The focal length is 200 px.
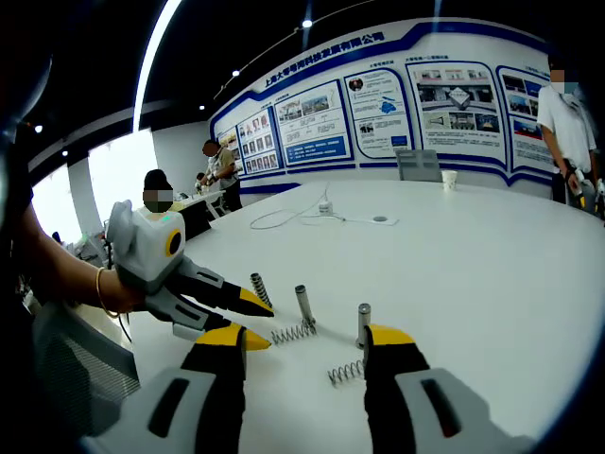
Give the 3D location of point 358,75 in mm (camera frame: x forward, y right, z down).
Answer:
(1674, 601, -1813)

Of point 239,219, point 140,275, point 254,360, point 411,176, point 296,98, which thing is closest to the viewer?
point 140,275

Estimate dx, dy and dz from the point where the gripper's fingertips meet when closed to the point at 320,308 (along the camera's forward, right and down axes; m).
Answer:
(0.125, 0.016, 0.037)

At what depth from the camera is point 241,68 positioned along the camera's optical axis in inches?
95.12

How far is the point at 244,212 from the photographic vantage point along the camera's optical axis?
85.5 centimetres

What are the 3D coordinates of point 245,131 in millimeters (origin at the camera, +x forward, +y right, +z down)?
(3302, -1154, -1941)

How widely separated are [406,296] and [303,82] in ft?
9.45

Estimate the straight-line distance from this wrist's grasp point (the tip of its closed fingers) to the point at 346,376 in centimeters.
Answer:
8.0

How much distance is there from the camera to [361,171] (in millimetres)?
2275

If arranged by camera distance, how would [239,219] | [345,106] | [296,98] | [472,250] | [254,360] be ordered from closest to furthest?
[254,360] → [472,250] → [239,219] → [345,106] → [296,98]

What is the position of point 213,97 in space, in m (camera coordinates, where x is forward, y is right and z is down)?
(3.402, -2.128, -3.122)

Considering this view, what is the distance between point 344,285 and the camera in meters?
0.29

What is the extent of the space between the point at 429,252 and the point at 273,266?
298mm

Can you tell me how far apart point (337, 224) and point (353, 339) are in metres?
0.36

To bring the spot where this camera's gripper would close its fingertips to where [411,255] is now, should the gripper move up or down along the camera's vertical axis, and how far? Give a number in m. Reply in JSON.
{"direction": "up", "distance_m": 0.023}

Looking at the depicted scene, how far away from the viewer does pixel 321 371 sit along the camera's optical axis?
6.40 inches

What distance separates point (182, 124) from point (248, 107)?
80.86 inches

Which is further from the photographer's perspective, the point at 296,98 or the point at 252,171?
the point at 252,171

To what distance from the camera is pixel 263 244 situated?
0.49 meters

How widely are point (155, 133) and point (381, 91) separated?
4.60 m

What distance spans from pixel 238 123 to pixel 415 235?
3966 millimetres

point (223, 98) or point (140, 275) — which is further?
point (223, 98)

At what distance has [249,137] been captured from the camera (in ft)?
10.81

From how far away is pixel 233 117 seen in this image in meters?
3.37

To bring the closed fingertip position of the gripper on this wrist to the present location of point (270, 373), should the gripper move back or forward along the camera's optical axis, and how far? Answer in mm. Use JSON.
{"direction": "forward", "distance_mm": 41}

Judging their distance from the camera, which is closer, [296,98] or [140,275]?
[140,275]

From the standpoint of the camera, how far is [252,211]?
83.7 cm
